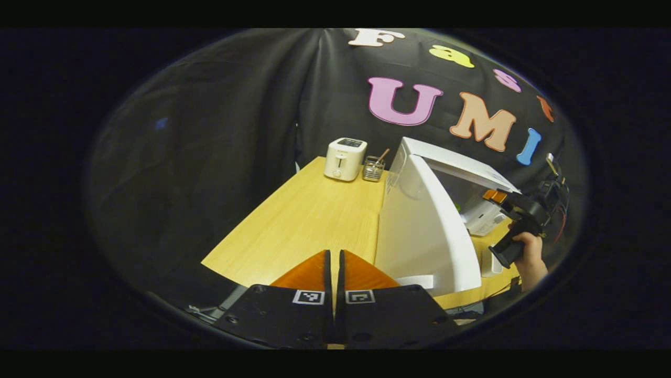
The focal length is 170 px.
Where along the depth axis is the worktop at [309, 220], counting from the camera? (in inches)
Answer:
17.9 in.
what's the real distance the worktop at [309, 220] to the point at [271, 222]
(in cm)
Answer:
10.5 cm.
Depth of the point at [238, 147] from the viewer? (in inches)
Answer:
20.1 in.
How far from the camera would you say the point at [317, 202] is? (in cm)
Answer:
53.2 cm.
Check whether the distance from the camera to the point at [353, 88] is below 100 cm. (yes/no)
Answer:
Yes.
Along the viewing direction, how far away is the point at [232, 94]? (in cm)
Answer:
37.2 cm.
